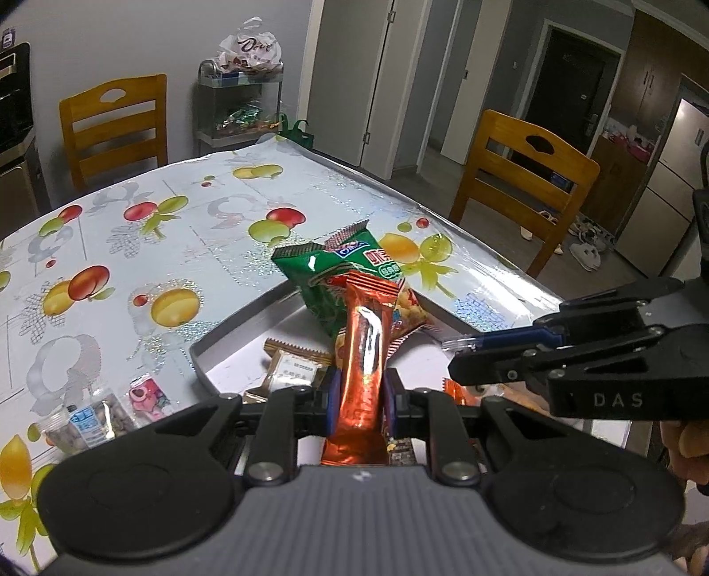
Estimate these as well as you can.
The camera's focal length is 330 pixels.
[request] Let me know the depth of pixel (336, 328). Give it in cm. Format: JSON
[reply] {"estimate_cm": 28.7}
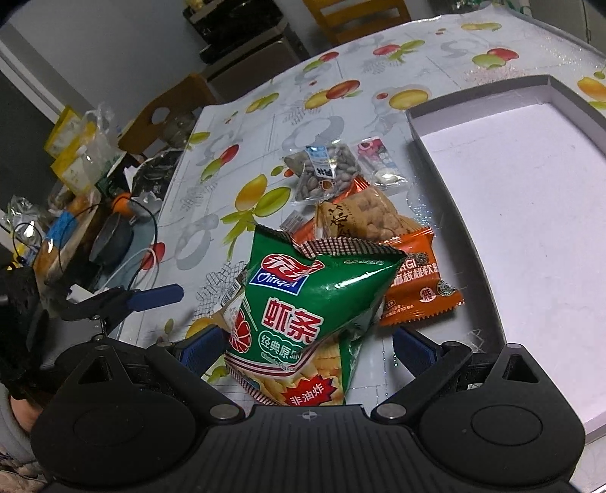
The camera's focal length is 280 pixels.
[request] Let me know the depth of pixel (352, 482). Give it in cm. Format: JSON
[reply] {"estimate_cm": 3.6}
